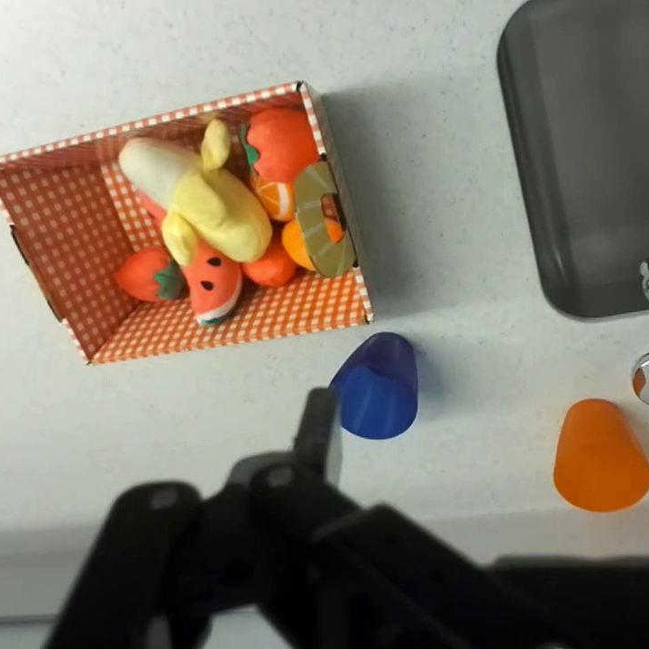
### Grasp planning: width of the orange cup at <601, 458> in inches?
2.9

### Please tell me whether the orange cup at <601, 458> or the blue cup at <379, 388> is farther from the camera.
blue cup

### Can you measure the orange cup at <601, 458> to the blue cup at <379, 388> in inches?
8.2

